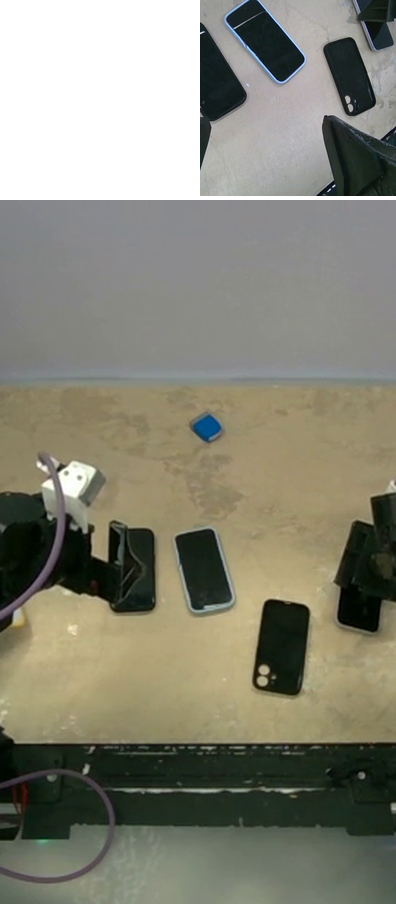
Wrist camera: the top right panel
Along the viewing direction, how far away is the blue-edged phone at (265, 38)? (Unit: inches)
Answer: The camera is 13.6 in from the blue-edged phone at (265, 38).
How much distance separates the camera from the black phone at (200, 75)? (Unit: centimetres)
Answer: About 30.6 cm from the camera.
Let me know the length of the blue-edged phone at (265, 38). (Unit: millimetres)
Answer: Approximately 152 mm.
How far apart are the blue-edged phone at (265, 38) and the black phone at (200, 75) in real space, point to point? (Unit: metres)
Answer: They're about 0.125 m apart.
